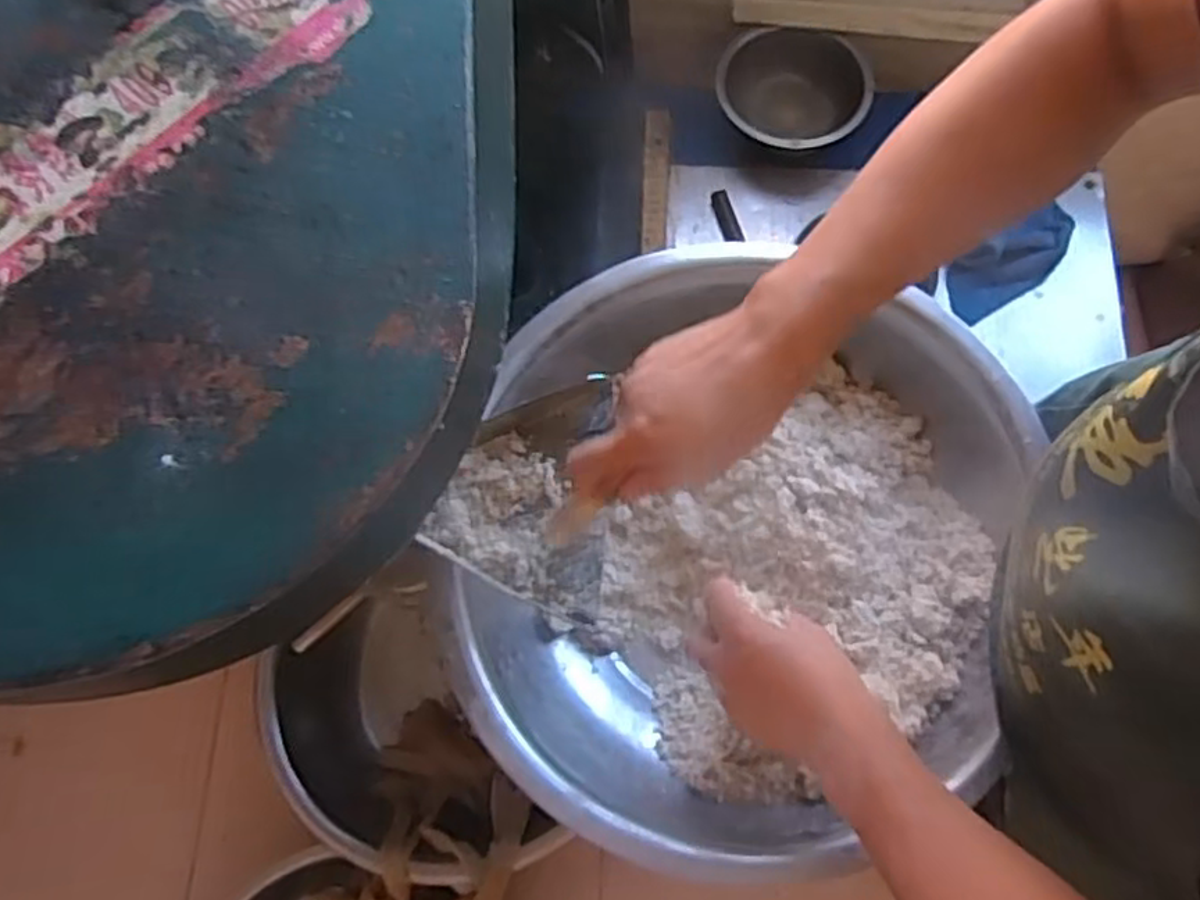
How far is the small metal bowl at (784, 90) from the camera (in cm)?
110.5
